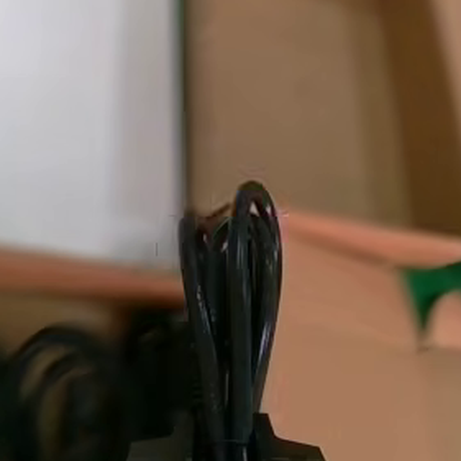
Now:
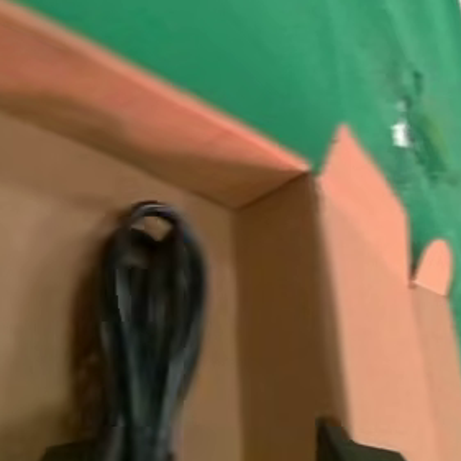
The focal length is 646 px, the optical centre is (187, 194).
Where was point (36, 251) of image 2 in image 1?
[265, 8]
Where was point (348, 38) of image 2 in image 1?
out of view
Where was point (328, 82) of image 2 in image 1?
out of view
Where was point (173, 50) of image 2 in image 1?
out of view
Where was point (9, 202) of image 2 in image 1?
out of view
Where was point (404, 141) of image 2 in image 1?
out of view
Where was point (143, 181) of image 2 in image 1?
out of view
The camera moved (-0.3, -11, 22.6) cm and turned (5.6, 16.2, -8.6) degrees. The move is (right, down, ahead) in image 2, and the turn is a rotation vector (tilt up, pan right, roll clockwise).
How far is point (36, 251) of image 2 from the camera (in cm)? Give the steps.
Same point in image 1: (265, 8)
Lens distortion: small
Corrected for the turn = (265, 8) rotated by (-5.6, -16.2, 8.6) degrees = (104, 75)
Shift in y = 75 - 251 = -176 px
Pixels from centre = 75 - 194 = -119 px
Depth = (focal length * move down - pixels from centre * move ahead) / shift = (646 * (-11) - (-119) * 22.6) / (-176) = (-7106 - (-2689.4)) / (-176) = -4416.6 / (-176) = 25.1 cm
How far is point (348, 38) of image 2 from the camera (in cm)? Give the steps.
Same point in image 1: out of view, so can't triangulate
Estimated depth ≈ 51.5 cm
